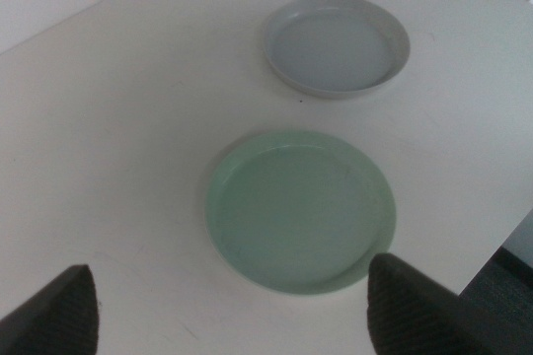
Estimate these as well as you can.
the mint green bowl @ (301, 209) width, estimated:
7.7 in
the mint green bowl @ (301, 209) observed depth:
18.9 in
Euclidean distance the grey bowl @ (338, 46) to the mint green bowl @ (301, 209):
11.3 in
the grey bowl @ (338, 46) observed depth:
25.2 in
